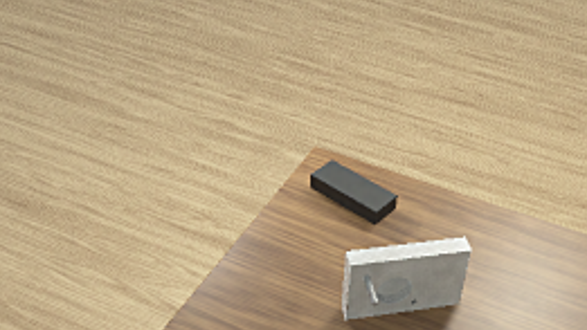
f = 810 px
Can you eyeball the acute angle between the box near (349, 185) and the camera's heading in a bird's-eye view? 49°.
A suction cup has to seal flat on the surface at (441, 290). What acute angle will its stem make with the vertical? 90°.
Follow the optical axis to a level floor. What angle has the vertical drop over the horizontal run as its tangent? 38°.
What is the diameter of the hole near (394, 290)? 1.8 inches.
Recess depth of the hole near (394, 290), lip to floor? 0.6 inches.
